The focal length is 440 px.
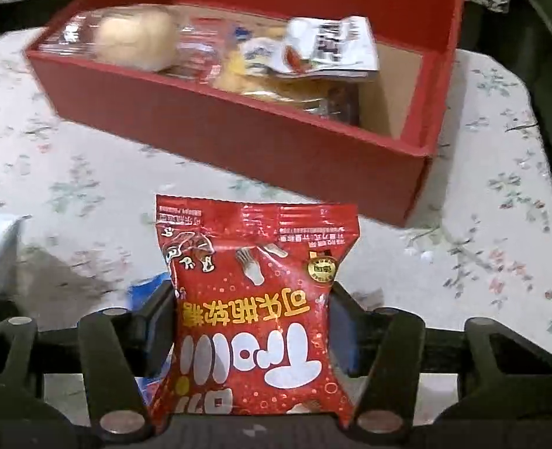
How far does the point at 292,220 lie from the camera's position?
0.486ft

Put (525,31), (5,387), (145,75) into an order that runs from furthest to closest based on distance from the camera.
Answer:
(525,31), (145,75), (5,387)

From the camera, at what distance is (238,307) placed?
0.134 meters

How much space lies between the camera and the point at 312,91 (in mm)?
250

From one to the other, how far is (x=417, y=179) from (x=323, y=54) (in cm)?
10.4

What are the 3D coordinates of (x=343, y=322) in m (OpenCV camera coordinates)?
(0.018, 0.026, 0.112)

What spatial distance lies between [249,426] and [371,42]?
25.2 centimetres

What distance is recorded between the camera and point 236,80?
0.264 m

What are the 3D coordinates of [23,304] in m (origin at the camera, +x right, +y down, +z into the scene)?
(-0.158, 0.053, 0.240)

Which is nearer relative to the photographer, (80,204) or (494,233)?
(494,233)

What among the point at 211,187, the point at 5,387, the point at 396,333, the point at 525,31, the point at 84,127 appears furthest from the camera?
the point at 525,31

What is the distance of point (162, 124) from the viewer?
0.869ft

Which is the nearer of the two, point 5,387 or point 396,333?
point 5,387

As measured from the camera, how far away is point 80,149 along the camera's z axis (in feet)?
0.979

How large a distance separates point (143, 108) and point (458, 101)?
23.0 cm

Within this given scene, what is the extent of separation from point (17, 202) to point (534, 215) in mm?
359

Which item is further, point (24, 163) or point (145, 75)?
point (24, 163)

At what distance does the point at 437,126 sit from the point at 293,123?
72 mm

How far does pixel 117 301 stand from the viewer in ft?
0.788

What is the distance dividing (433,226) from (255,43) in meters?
0.161

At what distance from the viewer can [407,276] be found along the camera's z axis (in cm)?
23.9

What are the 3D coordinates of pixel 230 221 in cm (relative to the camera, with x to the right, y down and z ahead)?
(-1.6, -0.1, 14.8)

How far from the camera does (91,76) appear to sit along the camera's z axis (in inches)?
9.83
